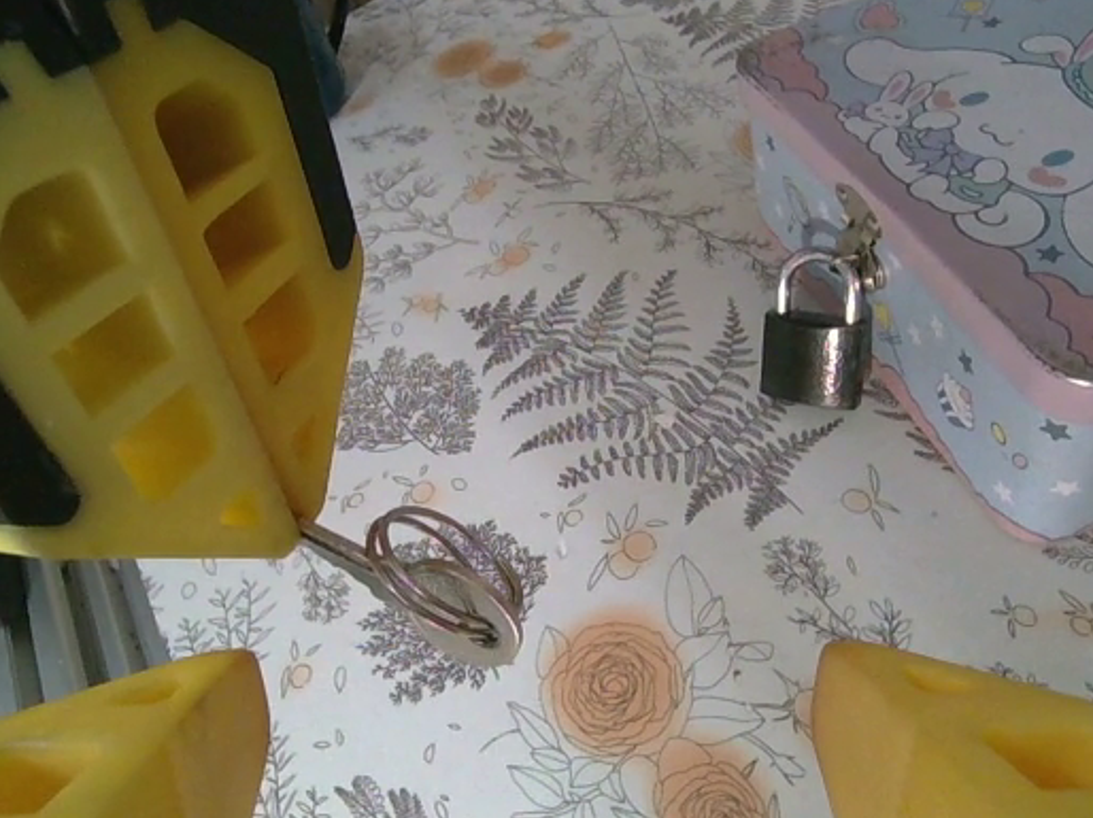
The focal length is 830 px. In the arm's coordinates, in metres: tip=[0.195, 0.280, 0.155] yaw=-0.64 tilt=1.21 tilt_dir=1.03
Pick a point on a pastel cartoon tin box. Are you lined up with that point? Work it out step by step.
Pastel cartoon tin box: pixel (998, 100)
Spot straight below the gripper: below the picture
Error right in the picture ≈ 0.123 m
Error up in the picture ≈ 0.178 m
Picture right, in the arm's axes = (cos(yaw), sin(yaw)) = (cos(-0.64), sin(-0.64)) = (0.802, -0.597)
Picture up, in the arm's axes = (-sin(yaw), cos(yaw)) = (0.597, 0.802)
Move = error right × picture right + error up × picture up = 0.123 × (0.802, -0.597) + 0.178 × (0.597, 0.802) = (0.205, 0.069) m
New position = tip + move = (0.195, 0.280) + (0.205, 0.069) = (0.400, 0.349) m
Distance to move = √(0.205² + 0.069²) = 0.216 m
Lined up (within 0.02 m)? 0.216 ≥ 0.02, so no
